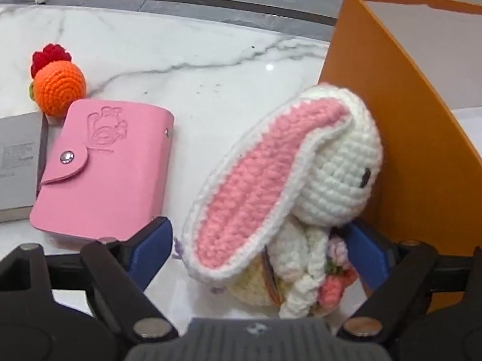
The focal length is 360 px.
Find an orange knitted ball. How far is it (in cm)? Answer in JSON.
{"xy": [59, 83], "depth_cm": 22.8}
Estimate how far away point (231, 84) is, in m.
0.294
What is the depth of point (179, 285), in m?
0.188
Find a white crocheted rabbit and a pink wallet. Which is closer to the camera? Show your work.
White crocheted rabbit: pixel (303, 172), depth ≈ 11.9 cm
Pink wallet: pixel (104, 176), depth ≈ 20.2 cm
Compare the depths: 11.9 < 20.2
Closer: white crocheted rabbit
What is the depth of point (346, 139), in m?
0.122
